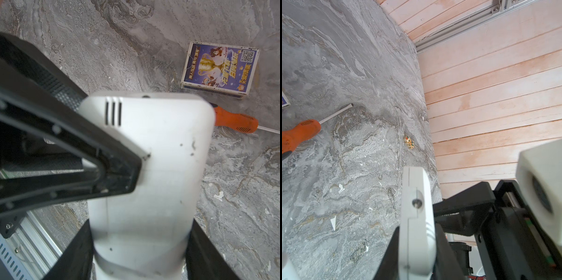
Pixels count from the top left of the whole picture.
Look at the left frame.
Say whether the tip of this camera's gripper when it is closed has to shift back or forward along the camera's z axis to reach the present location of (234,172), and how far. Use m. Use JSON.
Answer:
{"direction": "forward", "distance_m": 0.134}

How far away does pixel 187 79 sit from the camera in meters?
0.23

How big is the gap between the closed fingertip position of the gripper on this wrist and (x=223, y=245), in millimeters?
207

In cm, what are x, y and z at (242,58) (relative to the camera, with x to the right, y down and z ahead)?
(13.7, -10.3, 21.1)

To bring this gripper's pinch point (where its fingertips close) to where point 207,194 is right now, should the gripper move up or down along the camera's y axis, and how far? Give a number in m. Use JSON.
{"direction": "down", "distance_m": 0.027}

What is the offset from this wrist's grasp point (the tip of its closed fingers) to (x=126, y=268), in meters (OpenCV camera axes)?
(-0.005, 0.017, -0.008)

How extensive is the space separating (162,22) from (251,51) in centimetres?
14.1

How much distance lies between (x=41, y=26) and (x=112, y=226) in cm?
40.1

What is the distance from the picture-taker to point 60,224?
299mm

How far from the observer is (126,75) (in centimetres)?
27.0

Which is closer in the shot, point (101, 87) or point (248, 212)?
point (248, 212)

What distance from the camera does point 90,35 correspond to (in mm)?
288

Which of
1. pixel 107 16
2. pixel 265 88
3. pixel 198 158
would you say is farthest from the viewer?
pixel 107 16

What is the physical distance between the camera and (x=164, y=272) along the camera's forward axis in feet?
0.29

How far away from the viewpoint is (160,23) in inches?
10.11

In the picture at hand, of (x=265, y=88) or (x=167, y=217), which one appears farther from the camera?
(x=265, y=88)

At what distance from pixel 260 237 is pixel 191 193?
23.1cm

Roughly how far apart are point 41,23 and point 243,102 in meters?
0.40

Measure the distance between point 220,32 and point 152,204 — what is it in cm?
26.8

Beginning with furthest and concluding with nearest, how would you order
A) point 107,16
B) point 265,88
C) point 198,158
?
1. point 107,16
2. point 265,88
3. point 198,158

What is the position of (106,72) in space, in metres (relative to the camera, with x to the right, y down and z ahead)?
(-0.060, -0.113, 0.279)

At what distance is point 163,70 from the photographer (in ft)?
0.83

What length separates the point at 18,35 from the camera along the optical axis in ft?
1.08

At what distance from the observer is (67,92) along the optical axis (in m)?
0.07

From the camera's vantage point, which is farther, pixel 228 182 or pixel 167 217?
pixel 228 182

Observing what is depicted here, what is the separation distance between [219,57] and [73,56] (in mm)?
254

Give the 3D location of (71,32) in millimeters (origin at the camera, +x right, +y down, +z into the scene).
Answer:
(-134, -196, 299)
